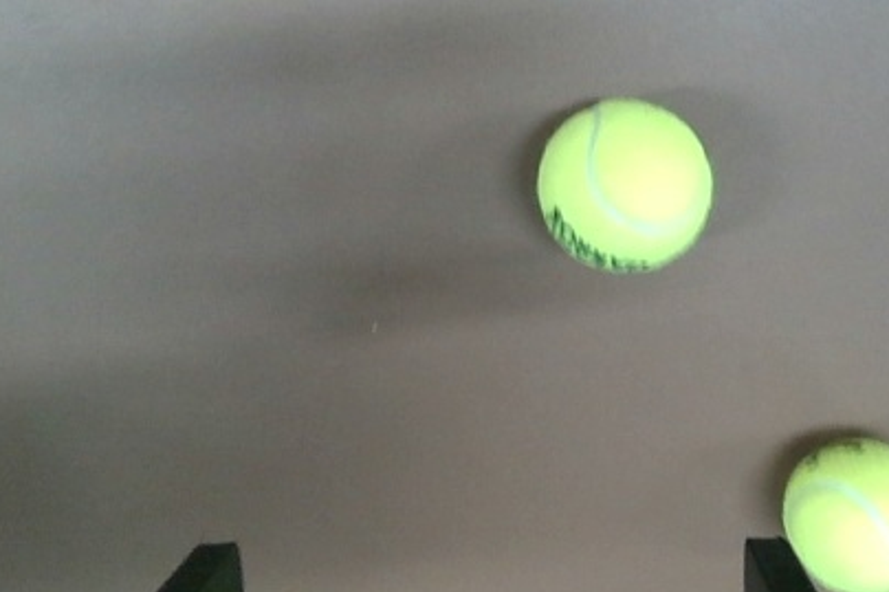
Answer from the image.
Question: The yellow-green tennis ball at [626, 172]: how wide? Give it in centimetres. No need to be exact. Answer in a sentence.
Answer: The yellow-green tennis ball at [626, 172] measures 7 centimetres across.

